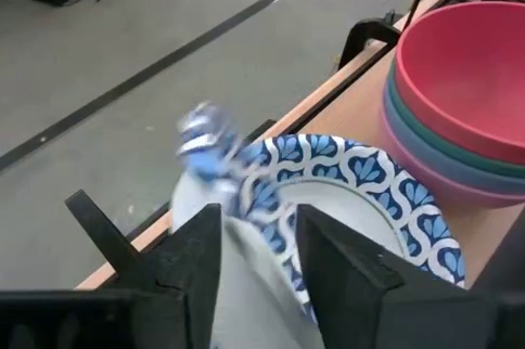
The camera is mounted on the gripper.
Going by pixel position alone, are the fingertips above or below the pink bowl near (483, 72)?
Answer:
below
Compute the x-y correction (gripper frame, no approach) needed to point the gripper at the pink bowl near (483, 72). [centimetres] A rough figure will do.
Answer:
right 21, up 2
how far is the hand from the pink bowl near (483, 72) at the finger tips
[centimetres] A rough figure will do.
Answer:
31
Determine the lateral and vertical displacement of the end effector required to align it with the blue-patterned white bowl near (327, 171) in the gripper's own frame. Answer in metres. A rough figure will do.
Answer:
right 0.07, down 0.06
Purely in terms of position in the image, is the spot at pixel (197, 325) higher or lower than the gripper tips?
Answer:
lower
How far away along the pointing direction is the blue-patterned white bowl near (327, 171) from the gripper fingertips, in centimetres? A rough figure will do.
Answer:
18
